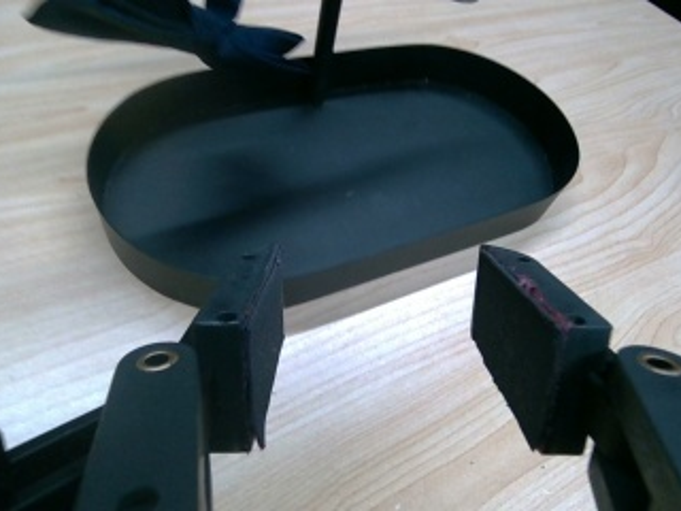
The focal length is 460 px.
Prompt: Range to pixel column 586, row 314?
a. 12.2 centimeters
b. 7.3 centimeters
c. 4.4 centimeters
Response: b

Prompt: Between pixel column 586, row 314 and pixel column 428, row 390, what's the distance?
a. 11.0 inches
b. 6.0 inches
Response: b

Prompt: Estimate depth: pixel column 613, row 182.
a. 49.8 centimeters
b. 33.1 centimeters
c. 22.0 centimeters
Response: b

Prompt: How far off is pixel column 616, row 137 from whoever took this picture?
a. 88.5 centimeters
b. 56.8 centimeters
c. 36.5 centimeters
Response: c

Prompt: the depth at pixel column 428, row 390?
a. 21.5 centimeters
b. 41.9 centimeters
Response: a

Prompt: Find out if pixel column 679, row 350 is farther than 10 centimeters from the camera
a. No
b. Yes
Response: b

